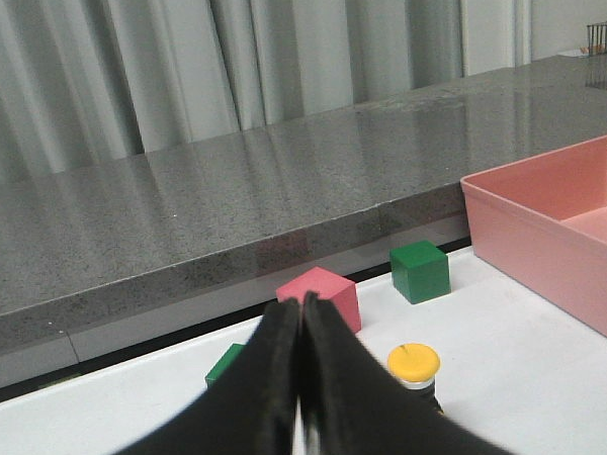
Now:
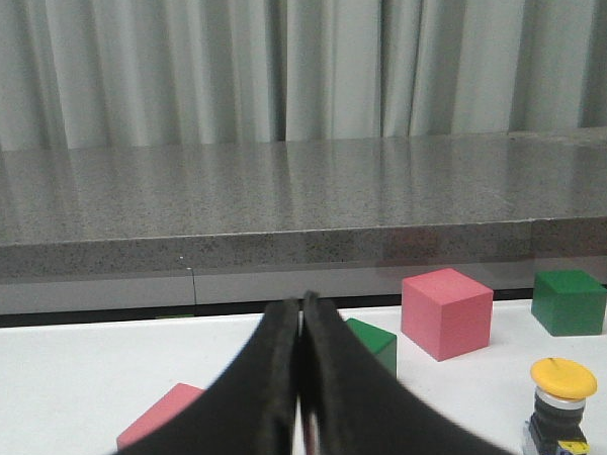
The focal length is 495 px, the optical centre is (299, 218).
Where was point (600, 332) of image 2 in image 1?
[449, 290]
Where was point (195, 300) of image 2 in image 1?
[78, 358]
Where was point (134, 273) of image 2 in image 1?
[2, 351]
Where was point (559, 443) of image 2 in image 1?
hidden
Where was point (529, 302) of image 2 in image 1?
[390, 276]
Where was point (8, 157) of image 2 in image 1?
out of view
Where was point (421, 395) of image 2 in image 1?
hidden
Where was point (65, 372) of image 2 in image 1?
out of view
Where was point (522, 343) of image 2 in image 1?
[389, 318]
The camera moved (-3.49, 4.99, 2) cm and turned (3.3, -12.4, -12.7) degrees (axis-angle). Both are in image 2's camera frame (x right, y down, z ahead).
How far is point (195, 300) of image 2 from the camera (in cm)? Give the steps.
Same point in image 1: (78, 358)
Lens distortion: small
Corrected for the turn = (78, 358) rotated by (-3.3, 12.4, 12.7) degrees = (168, 340)
Parallax in y = 340 − 300 = 40 px
Pixels from centre = 340 − 218 = 122 px
Depth = (focal length × move down − pixels from centre × move ahead) ÷ parallax = (495 × 4.99 − 122 × 2) ÷ 40 = (2470.05 − 244) ÷ 40 = 2226.05 ÷ 40 = 55.7 cm
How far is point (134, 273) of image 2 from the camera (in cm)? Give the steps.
Same point in image 1: (2, 351)
Lens distortion: small
Corrected for the turn = (2, 351) rotated by (-3.3, 12.4, 12.7) degrees = (107, 315)
Parallax in y = 315 − 273 = 42 px
Pixels from centre = 315 − 218 = 97 px
Depth = (focal length × move down − pixels from centre × move ahead) ÷ parallax = (495 × 4.99 − 97 × 2) ÷ 42 = (2470.05 − 194) ÷ 42 = 2276.05 ÷ 42 = 54.2 cm
